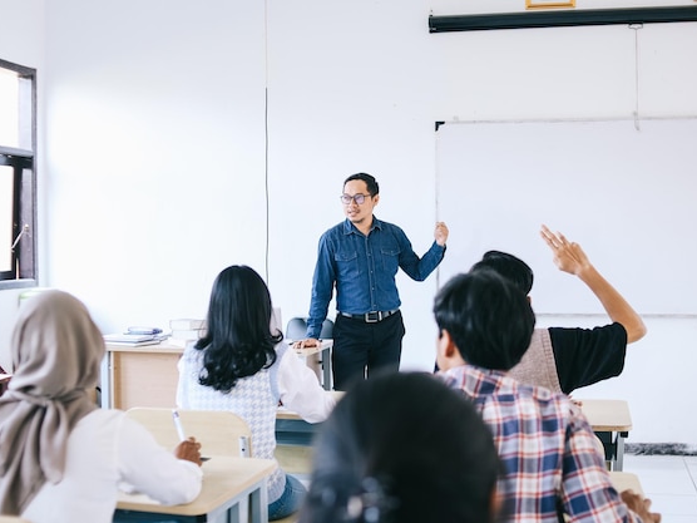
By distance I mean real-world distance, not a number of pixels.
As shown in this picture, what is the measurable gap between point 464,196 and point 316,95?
45.9 inches

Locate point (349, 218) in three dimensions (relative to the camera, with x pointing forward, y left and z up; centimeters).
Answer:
(451, 0, 23)

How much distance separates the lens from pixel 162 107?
18.3 ft

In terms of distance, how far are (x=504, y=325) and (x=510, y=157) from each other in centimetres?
374

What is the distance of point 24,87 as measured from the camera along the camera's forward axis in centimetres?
570

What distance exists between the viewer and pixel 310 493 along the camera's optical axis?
693 mm

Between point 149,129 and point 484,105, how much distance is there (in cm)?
225

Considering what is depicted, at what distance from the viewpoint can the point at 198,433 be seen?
243cm

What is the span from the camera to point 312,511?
2.24 feet

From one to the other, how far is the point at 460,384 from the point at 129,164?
4657 millimetres

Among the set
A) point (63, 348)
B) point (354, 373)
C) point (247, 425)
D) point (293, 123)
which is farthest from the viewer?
point (293, 123)

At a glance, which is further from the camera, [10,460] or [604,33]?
[604,33]

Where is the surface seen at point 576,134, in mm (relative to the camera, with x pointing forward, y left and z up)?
(4985, -1376, 766)

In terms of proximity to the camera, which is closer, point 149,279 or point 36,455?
point 36,455

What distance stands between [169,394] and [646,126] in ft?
10.4

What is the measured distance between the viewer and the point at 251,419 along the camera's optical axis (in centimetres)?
261

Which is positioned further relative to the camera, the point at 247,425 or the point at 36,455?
the point at 247,425

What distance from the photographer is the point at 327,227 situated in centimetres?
532

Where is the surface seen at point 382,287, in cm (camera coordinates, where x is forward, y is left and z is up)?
(449, -19, -14)

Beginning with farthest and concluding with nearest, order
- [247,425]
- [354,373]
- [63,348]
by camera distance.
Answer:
[354,373] > [247,425] > [63,348]

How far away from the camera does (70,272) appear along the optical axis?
5.74 meters

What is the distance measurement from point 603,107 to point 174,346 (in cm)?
290

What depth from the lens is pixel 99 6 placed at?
569 cm
